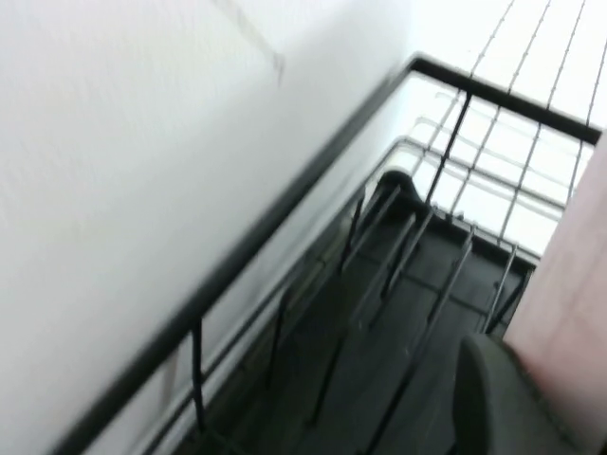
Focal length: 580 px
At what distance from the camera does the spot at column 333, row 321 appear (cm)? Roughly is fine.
Around 35 cm.
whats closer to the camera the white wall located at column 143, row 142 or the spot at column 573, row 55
The white wall located at column 143, row 142, by the look of it.
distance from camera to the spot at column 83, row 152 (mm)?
Around 129 mm.
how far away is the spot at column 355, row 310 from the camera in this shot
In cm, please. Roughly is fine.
Approximately 35 cm.
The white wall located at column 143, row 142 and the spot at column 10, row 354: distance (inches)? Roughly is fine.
About 2 in.
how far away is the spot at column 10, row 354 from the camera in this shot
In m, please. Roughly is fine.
Looks like 0.14 m.
